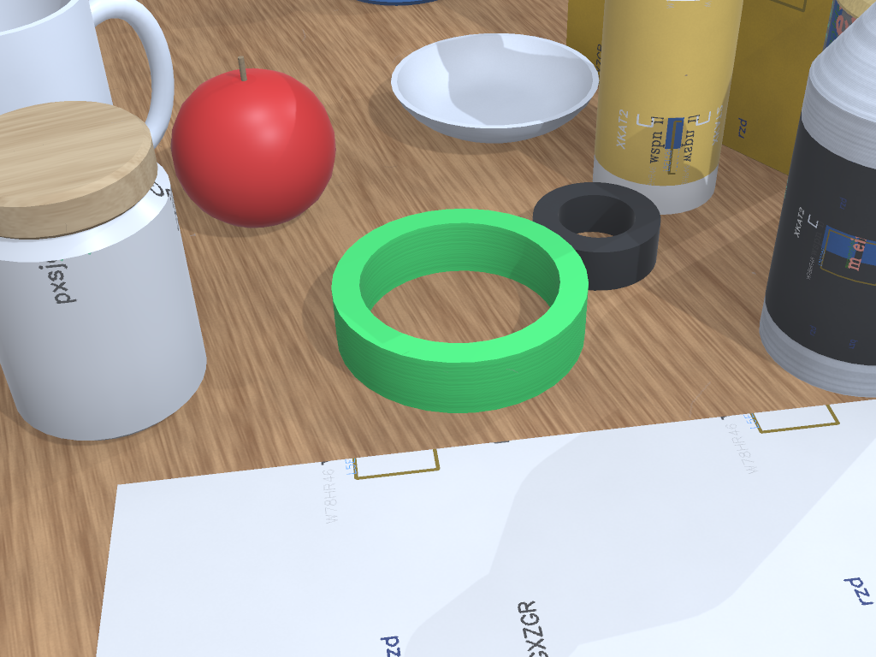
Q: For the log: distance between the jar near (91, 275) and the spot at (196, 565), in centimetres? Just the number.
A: 9.6
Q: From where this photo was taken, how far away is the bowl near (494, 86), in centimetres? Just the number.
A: 58.8
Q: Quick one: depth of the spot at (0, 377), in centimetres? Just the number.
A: 42.4
